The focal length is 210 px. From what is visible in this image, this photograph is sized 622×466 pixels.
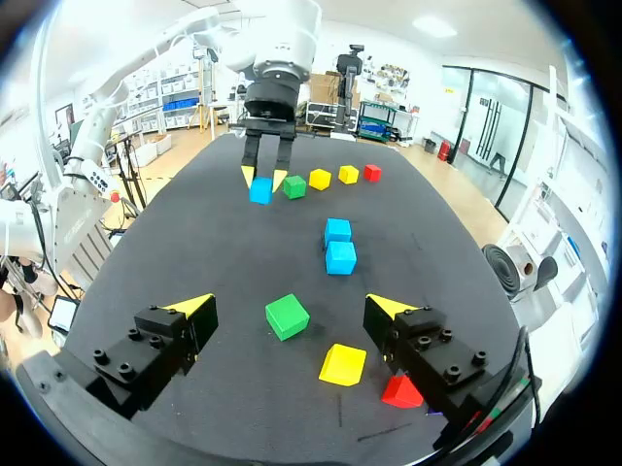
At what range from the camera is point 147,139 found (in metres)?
3.141

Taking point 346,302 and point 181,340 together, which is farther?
point 346,302

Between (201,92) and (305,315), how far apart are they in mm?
4565

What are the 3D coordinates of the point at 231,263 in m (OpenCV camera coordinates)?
(-0.082, 0.048, 0.247)

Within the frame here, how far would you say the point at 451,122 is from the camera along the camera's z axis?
10.612 ft

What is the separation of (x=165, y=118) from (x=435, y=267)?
5247mm

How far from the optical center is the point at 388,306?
3.26 inches

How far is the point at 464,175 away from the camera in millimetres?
3036

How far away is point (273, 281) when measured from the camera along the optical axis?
0.233 meters

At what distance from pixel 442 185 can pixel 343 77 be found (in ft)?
6.681

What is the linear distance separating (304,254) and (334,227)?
0.177 ft

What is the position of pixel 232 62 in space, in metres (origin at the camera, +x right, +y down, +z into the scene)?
(-0.106, -0.270, 0.247)

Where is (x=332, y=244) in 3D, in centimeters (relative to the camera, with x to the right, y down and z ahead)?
(4.3, 2.3, 24.6)

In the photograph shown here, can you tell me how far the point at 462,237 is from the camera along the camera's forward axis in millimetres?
322

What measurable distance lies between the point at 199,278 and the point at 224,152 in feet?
1.365

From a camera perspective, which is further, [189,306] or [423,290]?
[423,290]

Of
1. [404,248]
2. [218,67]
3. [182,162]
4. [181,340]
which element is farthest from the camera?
[218,67]

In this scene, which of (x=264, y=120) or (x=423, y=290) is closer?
(x=423, y=290)

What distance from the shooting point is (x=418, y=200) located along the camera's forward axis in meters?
0.413

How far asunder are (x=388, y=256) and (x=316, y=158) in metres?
0.351

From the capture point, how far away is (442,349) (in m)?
0.046

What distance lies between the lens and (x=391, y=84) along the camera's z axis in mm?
3446

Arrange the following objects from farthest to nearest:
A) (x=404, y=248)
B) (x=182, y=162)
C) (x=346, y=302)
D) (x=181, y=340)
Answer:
(x=182, y=162) > (x=404, y=248) > (x=346, y=302) > (x=181, y=340)
